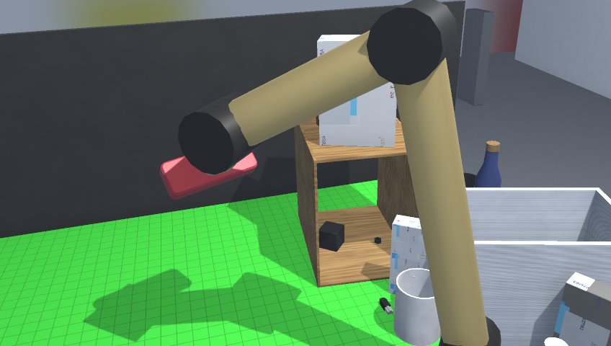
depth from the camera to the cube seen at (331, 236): 115.3 centimeters
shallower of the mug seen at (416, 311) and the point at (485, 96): The mug seen at (416, 311)
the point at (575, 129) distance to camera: 356.1 centimeters
